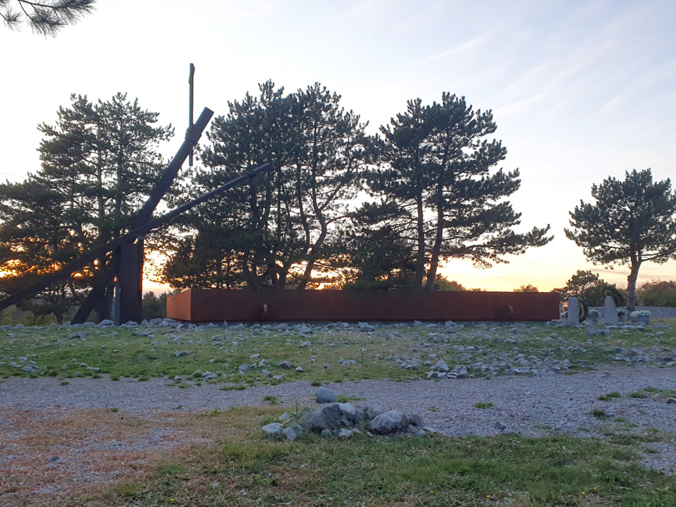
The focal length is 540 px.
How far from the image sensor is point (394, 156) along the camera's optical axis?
29.1 meters

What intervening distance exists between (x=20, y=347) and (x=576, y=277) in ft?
139

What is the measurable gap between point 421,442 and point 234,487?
1896 mm

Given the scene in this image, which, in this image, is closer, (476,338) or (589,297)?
(476,338)

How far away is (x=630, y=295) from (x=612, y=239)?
4.09 m

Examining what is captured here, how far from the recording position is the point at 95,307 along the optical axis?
2903cm

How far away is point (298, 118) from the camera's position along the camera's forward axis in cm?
2949

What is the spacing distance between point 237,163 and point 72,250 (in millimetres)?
9660

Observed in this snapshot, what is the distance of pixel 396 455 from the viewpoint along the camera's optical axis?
4.59 meters

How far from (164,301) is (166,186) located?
13.4 meters

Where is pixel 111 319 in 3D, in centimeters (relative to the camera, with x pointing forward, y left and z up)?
(2854, 1212, -351)

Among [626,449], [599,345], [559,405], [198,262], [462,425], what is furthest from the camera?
[198,262]

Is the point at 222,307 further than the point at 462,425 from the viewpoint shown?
Yes

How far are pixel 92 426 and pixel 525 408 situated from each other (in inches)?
195

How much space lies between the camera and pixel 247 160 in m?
28.9

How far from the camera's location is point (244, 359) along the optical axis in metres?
11.0

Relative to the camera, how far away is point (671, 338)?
15.5m

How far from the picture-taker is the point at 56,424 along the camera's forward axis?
5.73 m

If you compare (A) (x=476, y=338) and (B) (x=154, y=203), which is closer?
(A) (x=476, y=338)

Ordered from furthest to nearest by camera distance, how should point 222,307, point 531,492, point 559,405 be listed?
1. point 222,307
2. point 559,405
3. point 531,492

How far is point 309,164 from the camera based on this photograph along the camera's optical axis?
29.3 meters

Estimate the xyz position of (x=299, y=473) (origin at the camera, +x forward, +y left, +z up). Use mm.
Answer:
(4104, 291, -1683)

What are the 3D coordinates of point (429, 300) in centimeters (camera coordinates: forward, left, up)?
(2299, -388, -201)
